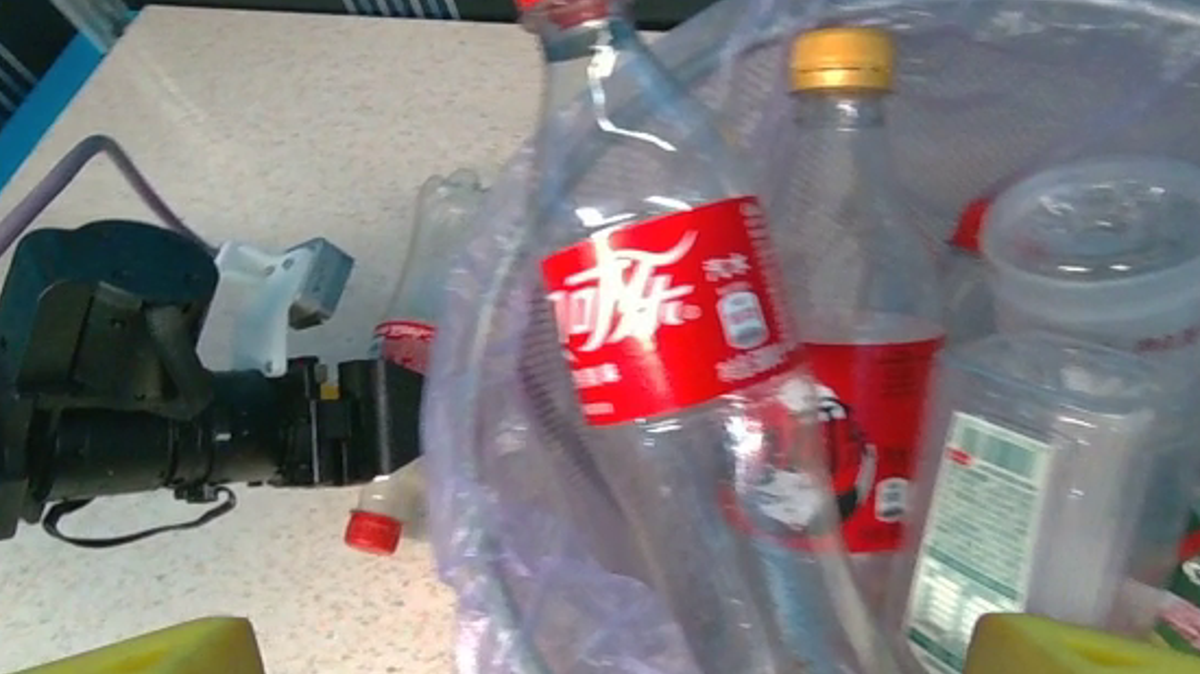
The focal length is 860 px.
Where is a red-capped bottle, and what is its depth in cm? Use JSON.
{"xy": [690, 387], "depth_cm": 20.6}
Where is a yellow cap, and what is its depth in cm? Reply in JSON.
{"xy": [830, 59], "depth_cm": 25.3}
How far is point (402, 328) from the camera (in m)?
0.492
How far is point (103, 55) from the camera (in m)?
0.884
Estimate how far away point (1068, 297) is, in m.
0.256
